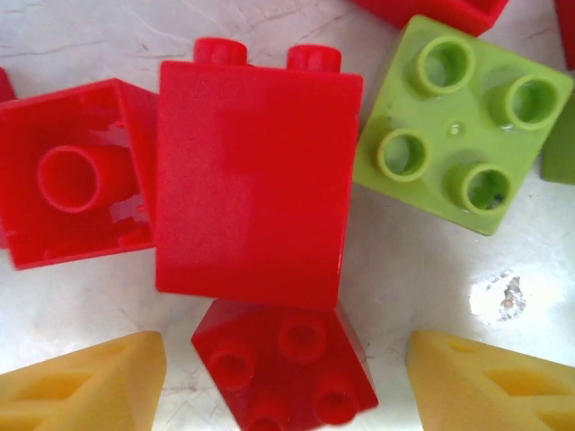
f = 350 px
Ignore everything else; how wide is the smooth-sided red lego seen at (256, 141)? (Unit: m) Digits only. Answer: 0.031
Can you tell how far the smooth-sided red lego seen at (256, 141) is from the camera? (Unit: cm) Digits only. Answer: 5.5
